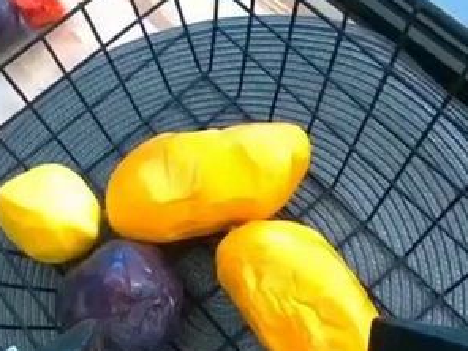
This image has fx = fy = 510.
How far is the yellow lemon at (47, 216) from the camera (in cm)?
28.7
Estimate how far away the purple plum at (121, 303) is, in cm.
25.9
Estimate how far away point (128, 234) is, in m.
0.276
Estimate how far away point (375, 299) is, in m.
0.283
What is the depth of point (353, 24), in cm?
33.9
